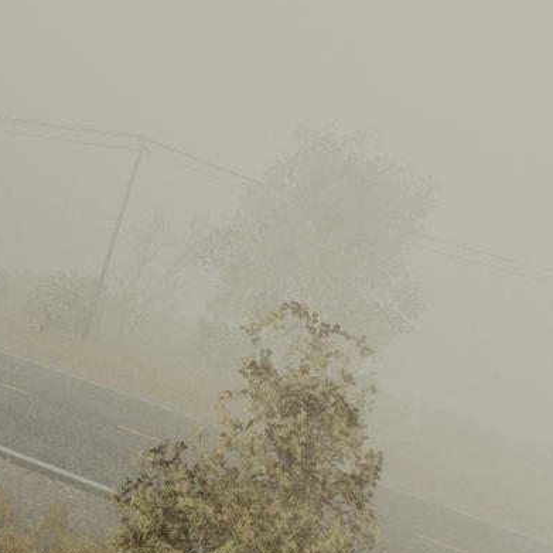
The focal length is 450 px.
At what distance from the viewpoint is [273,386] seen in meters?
8.31

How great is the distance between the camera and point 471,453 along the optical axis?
28.0m

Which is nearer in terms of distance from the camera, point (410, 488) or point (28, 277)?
point (410, 488)

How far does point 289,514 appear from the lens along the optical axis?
7.63 meters

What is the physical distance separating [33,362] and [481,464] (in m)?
24.1

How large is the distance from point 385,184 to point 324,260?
4739 mm

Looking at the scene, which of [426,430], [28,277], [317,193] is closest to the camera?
[317,193]

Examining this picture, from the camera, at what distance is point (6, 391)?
14372 mm

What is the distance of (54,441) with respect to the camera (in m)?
12.4

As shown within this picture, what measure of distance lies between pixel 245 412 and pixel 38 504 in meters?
12.0

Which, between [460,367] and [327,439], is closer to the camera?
[327,439]

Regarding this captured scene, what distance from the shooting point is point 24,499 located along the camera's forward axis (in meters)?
9.78

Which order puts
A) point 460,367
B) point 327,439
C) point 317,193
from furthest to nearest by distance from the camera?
point 460,367, point 317,193, point 327,439

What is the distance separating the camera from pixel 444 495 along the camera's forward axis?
65.7 feet

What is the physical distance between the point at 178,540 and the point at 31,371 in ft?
43.9

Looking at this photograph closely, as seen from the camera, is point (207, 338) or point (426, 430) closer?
point (207, 338)

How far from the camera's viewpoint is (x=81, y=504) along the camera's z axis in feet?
34.2

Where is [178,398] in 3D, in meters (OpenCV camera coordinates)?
(-4.51, 5.55, 20.05)

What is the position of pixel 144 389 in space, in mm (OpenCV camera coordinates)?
(-6135, 5256, 20145)

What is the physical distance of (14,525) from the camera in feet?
29.2
